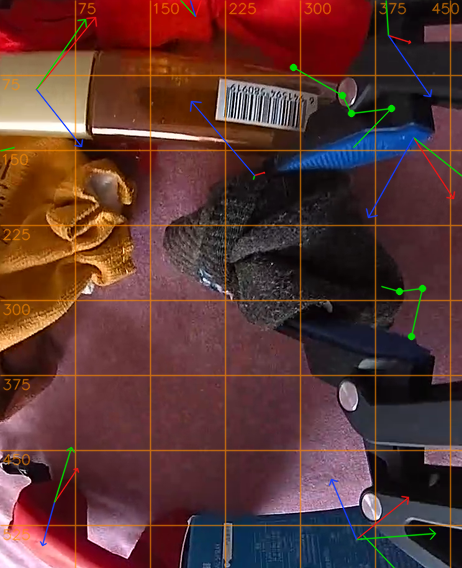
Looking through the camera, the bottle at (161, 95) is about 4.0 in away.
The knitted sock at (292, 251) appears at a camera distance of 4.2 in.
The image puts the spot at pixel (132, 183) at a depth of 5.2 in.
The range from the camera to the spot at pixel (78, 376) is 6.7 in.
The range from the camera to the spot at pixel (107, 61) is 3.8 in.
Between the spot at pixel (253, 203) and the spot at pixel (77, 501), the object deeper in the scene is the spot at pixel (77, 501).
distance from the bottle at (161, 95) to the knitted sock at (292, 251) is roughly 2.3 in
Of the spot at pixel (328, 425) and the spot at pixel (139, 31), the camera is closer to the spot at pixel (139, 31).
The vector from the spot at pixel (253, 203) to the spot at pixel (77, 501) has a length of 7.3 in.
